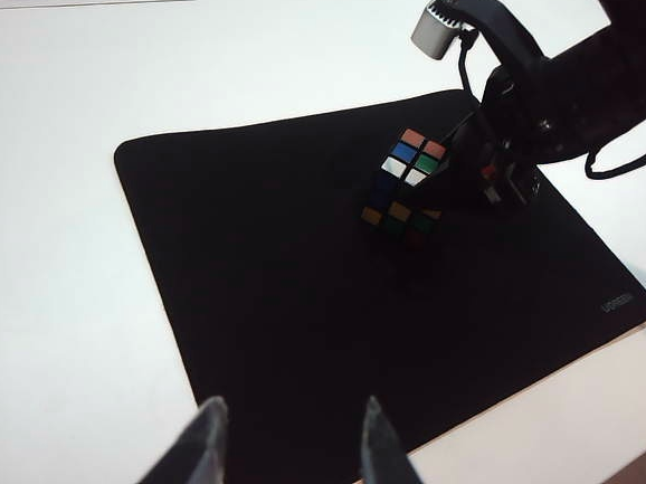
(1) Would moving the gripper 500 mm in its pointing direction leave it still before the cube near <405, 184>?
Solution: no
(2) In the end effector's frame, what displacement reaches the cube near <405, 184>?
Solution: right 0.051 m, down 0.077 m, forward 0.265 m
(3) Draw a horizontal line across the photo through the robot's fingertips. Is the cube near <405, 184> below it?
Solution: no
